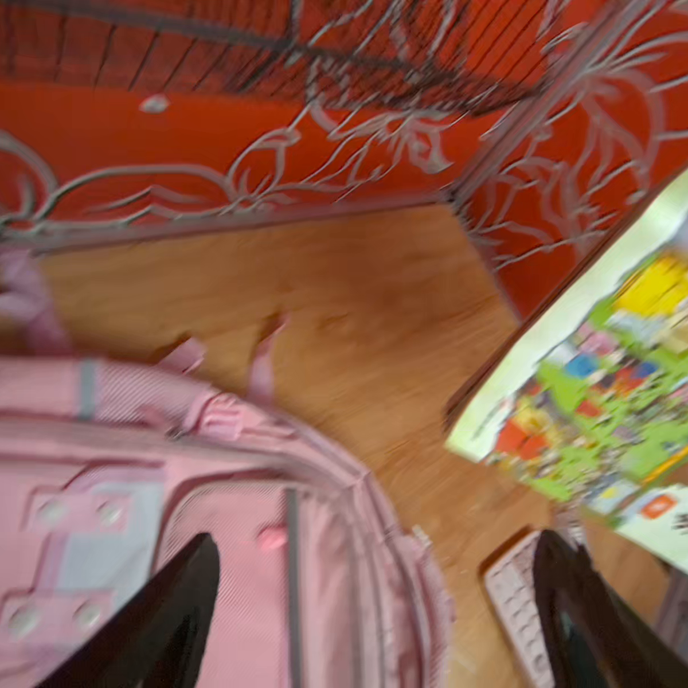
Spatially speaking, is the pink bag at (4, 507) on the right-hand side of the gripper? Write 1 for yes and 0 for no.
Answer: 0
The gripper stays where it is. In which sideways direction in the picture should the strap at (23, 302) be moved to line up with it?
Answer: right
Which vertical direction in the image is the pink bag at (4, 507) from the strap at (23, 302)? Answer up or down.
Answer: down
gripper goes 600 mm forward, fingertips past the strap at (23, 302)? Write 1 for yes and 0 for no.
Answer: 1
